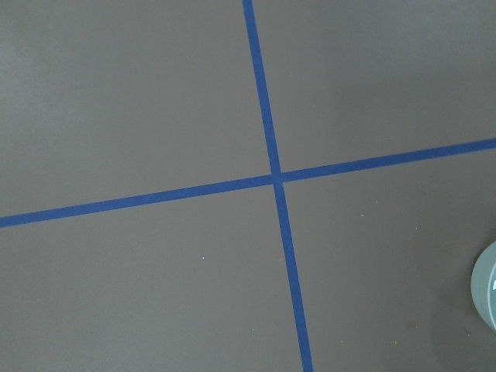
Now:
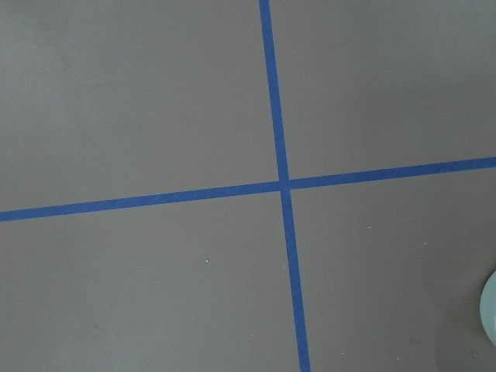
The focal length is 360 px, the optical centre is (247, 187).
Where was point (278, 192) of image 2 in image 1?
[271, 185]
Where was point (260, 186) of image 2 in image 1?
[252, 180]
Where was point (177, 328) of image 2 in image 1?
[177, 328]
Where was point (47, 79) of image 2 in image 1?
[29, 81]
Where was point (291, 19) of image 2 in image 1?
[275, 14]
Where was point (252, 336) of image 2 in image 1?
[252, 330]
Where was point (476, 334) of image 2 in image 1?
[468, 313]
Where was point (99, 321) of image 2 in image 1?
[95, 326]
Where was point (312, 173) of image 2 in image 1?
[304, 165]
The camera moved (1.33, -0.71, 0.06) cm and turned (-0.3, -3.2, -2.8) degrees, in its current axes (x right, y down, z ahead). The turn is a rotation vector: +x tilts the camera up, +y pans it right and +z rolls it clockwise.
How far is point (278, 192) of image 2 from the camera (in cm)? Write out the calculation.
Match in image 1: (271, 185)
Lens distortion: small
Without the rotation = (271, 185) rotated by (0.3, 3.2, 2.8) degrees = (291, 185)
Disparity in x = 291 - 278 = 13 px
Pixels from centre = 291 - 247 = 44 px
Depth = (focal length * move right - pixels from centre * move ahead) / disparity = (360 * 1.33 - 44 * 0.06) / 13 = (478.8 - 2.64) / 13 = 476.16 / 13 = 36.6 cm
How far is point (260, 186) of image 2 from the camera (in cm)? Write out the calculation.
Match in image 1: (252, 180)
Lens distortion: small
Without the rotation = (252, 180) rotated by (0.3, 3.2, 2.8) degrees = (273, 179)
Disparity in x = 273 - 260 = 13 px
Pixels from centre = 273 - 247 = 26 px
Depth = (focal length * move right - pixels from centre * move ahead) / disparity = (360 * 1.33 - 26 * 0.06) / 13 = (478.8 - 1.56) / 13 = 477.24 / 13 = 36.7 cm
